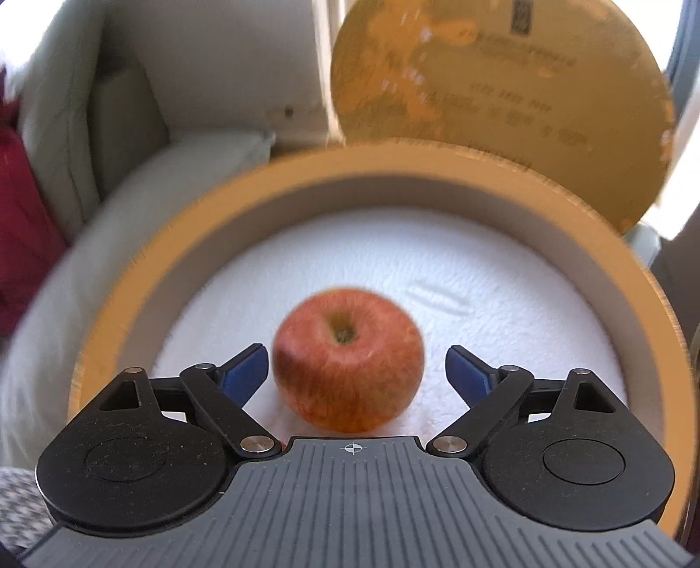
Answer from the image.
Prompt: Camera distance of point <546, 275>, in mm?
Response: roughly 228 mm

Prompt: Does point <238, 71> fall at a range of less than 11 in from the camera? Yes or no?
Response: no

